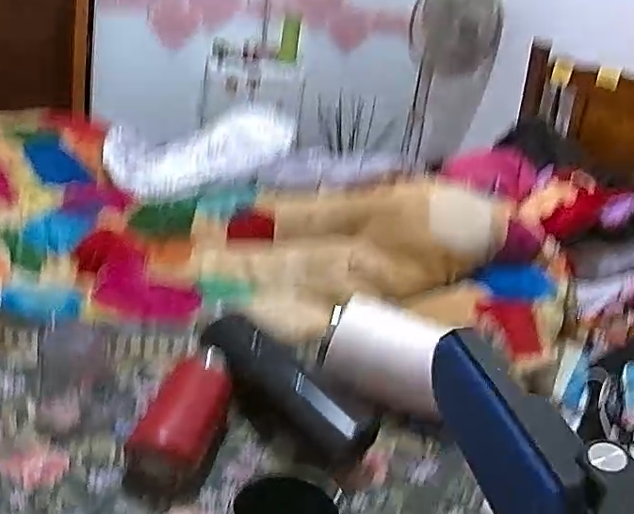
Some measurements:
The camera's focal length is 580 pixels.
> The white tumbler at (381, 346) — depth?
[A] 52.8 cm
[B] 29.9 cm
[A] 52.8 cm
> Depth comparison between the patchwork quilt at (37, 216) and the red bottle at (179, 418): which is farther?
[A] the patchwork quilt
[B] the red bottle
[A] the patchwork quilt
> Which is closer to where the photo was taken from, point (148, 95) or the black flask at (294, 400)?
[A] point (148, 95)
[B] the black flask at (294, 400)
[B] the black flask at (294, 400)
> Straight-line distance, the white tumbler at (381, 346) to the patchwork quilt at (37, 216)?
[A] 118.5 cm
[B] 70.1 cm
[B] 70.1 cm
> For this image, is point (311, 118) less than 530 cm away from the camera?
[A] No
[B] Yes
[B] Yes
